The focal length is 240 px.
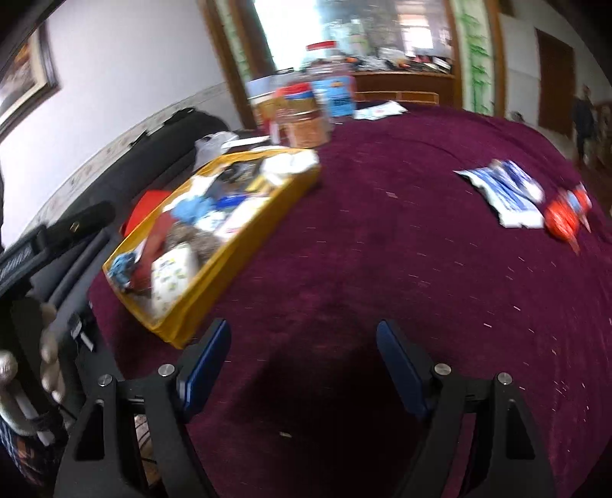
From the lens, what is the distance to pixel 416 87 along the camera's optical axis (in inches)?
33.06

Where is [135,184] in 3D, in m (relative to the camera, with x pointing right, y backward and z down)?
(-0.890, -0.958, -0.386)

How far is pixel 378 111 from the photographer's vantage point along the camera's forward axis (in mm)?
518

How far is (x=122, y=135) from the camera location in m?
0.954

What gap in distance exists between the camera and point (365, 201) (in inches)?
10.93

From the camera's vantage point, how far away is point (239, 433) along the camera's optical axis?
131 millimetres

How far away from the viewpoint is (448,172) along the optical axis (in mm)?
287

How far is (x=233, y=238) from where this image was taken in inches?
8.56

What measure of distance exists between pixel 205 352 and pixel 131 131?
1598 mm

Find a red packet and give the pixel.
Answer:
(566,217)

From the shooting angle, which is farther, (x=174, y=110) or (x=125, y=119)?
(x=174, y=110)

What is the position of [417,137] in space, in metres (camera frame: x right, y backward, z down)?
(0.226, -0.387, -0.240)

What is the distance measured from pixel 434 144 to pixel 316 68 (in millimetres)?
323

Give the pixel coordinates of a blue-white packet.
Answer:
[509,192]

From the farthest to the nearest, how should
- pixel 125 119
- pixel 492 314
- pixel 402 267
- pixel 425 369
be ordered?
1. pixel 125 119
2. pixel 402 267
3. pixel 492 314
4. pixel 425 369

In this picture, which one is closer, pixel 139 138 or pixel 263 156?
pixel 263 156

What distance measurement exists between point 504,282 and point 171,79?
1.865m

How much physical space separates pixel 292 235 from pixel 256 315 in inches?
4.11

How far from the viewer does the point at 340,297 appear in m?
0.195
